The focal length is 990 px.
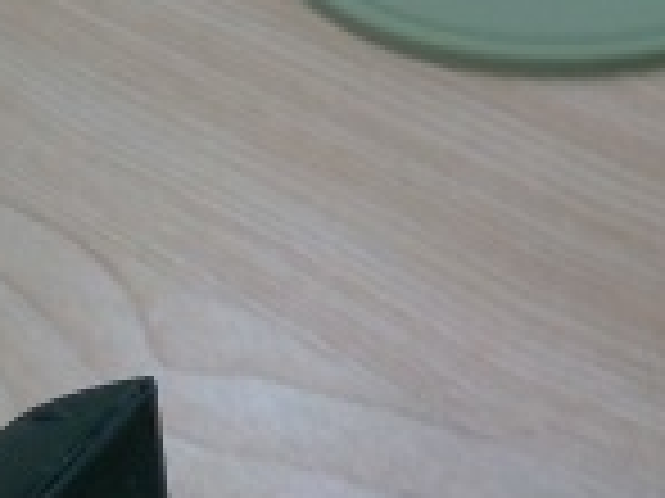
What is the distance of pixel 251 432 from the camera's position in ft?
0.54

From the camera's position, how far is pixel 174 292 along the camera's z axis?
0.610ft

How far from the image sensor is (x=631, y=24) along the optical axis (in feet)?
0.66

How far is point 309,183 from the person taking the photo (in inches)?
7.65

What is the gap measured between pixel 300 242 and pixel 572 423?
0.06 metres

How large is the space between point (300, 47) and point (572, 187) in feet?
0.23

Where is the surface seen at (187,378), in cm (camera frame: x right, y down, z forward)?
(-2.4, 2.2, 17.4)

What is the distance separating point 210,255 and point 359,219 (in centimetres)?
2.8

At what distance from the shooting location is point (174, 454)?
6.52 inches

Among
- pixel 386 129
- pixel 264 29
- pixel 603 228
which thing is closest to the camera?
pixel 603 228

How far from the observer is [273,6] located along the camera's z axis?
22.8 cm

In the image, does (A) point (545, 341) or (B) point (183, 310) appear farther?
(B) point (183, 310)

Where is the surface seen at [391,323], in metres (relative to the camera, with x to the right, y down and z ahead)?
(0.010, 0.013, 0.171)

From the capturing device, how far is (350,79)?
20.9cm

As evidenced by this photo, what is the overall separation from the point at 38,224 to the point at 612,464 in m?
0.12

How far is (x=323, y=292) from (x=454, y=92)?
5.2 centimetres

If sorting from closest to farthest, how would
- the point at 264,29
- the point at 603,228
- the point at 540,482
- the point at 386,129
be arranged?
the point at 540,482 → the point at 603,228 → the point at 386,129 → the point at 264,29

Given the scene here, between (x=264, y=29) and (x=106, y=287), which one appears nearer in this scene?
(x=106, y=287)

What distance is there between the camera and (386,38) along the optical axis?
21.5 centimetres

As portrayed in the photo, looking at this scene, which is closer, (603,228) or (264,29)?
(603,228)

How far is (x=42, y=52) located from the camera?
235 millimetres

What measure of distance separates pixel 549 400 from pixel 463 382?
0.01 meters

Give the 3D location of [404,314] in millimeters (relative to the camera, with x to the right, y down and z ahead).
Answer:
(13, 11, 171)
